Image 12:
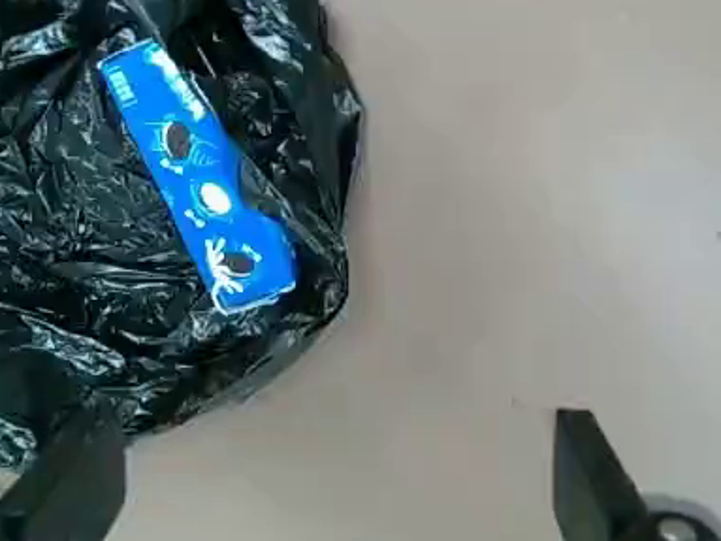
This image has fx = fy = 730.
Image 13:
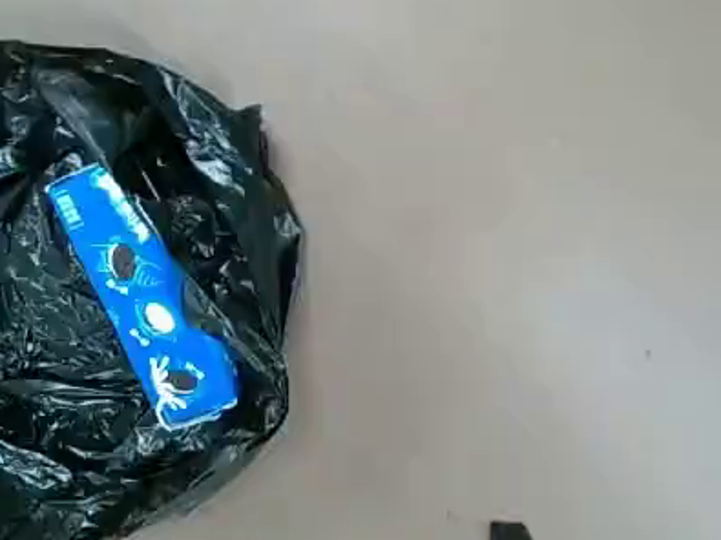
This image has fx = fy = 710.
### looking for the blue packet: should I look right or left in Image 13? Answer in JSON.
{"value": "left"}

